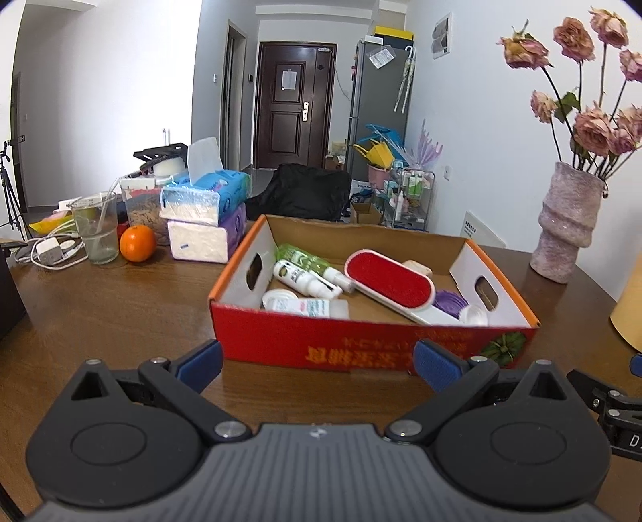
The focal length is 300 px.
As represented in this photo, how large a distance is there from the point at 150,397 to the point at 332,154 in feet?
14.962

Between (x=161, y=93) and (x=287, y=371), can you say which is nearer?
(x=287, y=371)

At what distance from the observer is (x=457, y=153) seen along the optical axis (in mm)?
1576

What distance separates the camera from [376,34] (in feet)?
7.658

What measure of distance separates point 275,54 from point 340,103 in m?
1.290

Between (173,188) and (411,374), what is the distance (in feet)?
1.281

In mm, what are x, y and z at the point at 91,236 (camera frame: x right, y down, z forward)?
(-371, -51, 383)

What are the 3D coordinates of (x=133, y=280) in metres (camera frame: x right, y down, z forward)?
(-0.274, 0.019, 0.381)

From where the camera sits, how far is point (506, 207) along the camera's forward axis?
1.085 meters

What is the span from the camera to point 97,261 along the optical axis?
406 millimetres

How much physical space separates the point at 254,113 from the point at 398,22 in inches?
100.35

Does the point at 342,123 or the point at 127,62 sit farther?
the point at 342,123

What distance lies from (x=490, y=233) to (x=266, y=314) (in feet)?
4.167

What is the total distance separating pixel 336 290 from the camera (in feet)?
1.203

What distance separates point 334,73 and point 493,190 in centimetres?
371.2

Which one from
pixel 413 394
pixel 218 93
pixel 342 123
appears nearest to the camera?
pixel 413 394

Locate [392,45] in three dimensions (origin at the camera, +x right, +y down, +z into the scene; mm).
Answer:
(725, -2204, 2321)

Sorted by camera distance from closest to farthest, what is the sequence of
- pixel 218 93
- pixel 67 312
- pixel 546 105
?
pixel 67 312 < pixel 546 105 < pixel 218 93

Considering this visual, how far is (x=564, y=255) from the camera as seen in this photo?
0.463 meters

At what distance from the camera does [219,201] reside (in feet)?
1.289

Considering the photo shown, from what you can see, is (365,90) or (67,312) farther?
(365,90)

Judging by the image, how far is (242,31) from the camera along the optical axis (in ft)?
9.388

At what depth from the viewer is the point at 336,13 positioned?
3135 millimetres
